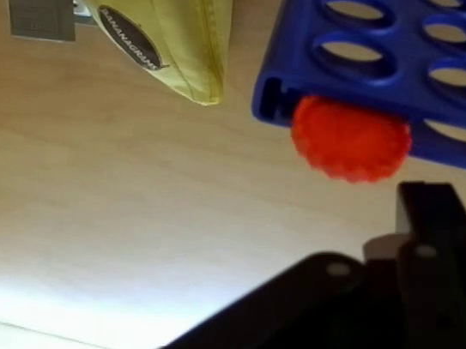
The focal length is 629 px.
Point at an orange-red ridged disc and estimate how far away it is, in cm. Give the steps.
Pixel: (351, 141)
Opposite edges: (290, 128), (405, 158)
Size in pixels = √((405 − 290)² + (158 − 128)²) = 119 px
Real size ≈ 3.1 cm
Depth = focal length × real size ÷ size in pixels = 629 × 3.1 ÷ 119 = 16.4 cm
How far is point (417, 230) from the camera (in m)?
0.140
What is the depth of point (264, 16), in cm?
42.7
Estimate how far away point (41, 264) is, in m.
0.603
